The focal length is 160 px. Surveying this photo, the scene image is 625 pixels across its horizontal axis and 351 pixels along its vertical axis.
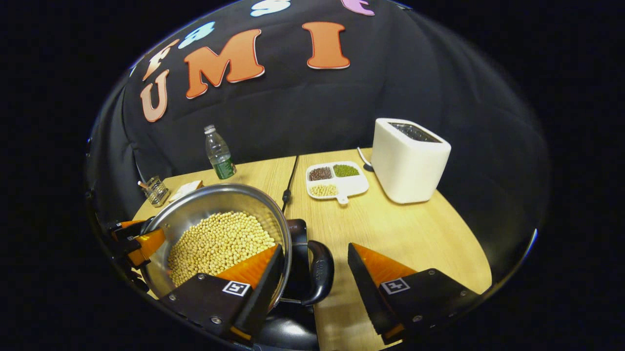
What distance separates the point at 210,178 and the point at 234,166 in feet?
0.756

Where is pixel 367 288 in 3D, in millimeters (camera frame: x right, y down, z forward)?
(38, 74, 84)

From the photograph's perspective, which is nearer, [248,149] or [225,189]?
[225,189]

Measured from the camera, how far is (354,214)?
1.078 feet

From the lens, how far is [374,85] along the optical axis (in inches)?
17.49

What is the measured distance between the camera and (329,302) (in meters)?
0.184

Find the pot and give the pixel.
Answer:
[215,243]

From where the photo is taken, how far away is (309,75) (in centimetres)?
42.8

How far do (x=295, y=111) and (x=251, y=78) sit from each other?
0.233 m

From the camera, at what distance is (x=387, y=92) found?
45.6cm

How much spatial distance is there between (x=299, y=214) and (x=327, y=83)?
0.507m

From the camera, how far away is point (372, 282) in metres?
0.078

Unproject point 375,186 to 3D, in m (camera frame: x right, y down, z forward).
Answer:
(0.166, -0.012, 0.393)

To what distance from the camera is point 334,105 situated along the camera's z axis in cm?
50.5

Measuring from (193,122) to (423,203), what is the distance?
90.6cm

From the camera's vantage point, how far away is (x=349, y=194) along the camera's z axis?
366 mm

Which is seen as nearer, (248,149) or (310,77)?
(310,77)

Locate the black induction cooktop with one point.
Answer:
(293, 336)
